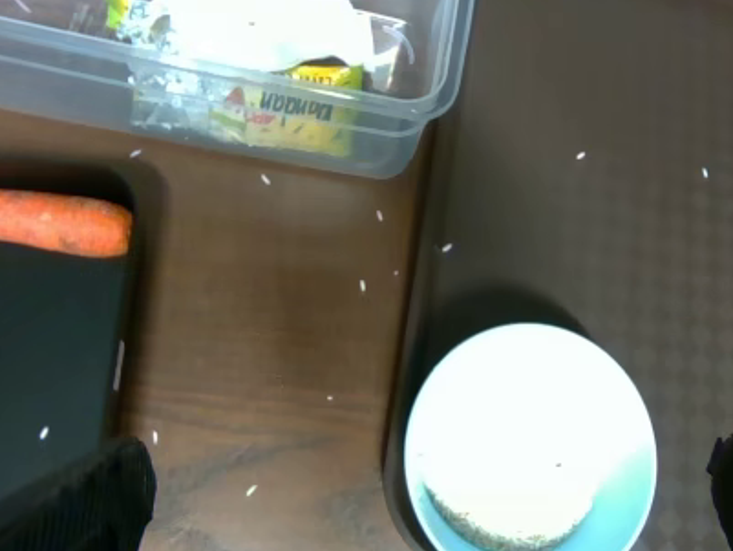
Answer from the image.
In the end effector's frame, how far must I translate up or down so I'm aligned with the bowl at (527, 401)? 0.131 m down
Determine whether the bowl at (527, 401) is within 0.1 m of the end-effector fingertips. nope
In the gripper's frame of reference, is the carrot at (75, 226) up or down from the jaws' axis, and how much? 0.039 m down
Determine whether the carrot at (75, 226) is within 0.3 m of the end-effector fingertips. yep
